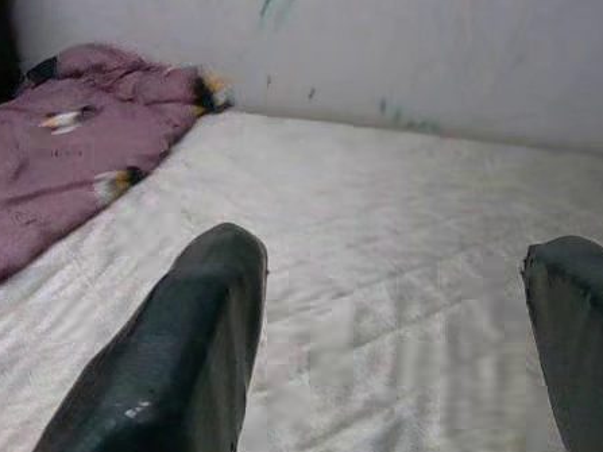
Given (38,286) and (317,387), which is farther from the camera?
(38,286)

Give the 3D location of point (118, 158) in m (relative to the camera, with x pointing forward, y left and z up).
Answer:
(1.072, 0.343, 0.127)

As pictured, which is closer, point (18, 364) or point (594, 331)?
point (594, 331)

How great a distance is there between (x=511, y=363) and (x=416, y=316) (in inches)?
5.37

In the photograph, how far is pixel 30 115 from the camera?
123.4 cm

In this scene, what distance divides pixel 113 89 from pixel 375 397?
3.495 feet

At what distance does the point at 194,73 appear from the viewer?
1.347 meters

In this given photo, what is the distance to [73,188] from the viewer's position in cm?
97.0

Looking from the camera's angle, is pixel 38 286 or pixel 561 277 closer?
pixel 561 277

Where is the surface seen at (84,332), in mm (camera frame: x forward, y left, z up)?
(694, 263, -130)

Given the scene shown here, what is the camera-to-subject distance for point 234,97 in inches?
57.33

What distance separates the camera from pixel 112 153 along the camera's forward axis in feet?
3.586

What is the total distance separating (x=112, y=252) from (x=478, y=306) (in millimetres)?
541

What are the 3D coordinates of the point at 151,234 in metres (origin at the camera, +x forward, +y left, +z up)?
(0.895, 0.235, -0.013)

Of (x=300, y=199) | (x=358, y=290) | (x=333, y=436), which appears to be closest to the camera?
(x=333, y=436)

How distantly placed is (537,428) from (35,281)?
668mm

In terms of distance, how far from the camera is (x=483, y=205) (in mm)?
1022

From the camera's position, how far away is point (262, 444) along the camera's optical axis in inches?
21.54

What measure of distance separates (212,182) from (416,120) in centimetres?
58.8

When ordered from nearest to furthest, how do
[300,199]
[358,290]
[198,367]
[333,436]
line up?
[198,367] → [333,436] → [358,290] → [300,199]

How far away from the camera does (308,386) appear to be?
615mm

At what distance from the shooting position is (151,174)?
42.87 inches

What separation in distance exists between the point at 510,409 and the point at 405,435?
129mm
